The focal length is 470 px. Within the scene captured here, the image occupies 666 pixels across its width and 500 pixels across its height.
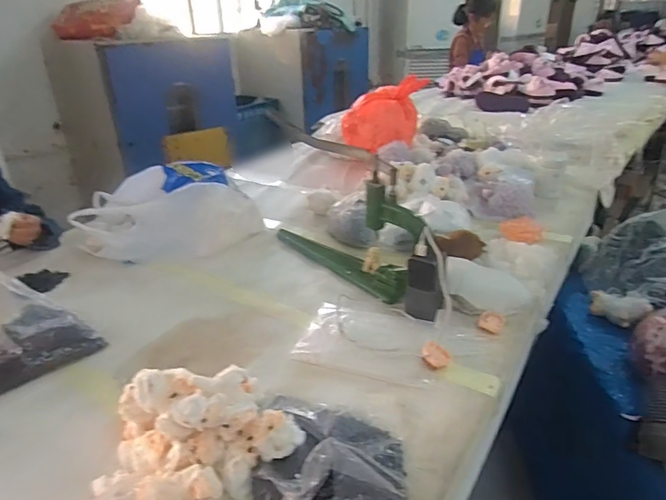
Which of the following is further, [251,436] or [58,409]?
[58,409]

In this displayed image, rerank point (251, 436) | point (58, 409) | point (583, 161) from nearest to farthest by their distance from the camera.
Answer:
1. point (251, 436)
2. point (58, 409)
3. point (583, 161)

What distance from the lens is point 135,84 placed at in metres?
2.247

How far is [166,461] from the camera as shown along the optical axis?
539mm

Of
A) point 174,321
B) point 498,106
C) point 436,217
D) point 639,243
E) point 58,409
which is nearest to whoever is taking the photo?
point 58,409

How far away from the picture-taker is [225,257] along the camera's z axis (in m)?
1.056

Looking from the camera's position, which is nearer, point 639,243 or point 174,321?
point 174,321

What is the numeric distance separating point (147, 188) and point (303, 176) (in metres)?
0.525

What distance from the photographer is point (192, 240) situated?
3.429ft

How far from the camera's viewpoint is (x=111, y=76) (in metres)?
2.170

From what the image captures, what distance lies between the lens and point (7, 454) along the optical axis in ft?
2.081

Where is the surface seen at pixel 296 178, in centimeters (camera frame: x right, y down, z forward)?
(-11.8, -23.0, 152.6)

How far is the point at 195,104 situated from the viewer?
97.31 inches

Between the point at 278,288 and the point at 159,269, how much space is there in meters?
0.271

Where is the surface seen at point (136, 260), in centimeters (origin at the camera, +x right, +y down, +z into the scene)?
(-41.7, 2.1, 101.0)

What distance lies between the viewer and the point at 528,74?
223.6 cm

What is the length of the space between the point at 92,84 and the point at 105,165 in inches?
16.67

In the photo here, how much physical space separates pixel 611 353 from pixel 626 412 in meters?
0.156

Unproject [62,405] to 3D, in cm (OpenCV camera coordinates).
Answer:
(-39.4, 22.7, 69.0)

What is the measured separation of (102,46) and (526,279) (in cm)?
206.1

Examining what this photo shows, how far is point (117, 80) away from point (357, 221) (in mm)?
1700

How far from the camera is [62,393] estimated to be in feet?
2.301

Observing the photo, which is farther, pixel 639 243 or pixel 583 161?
pixel 583 161
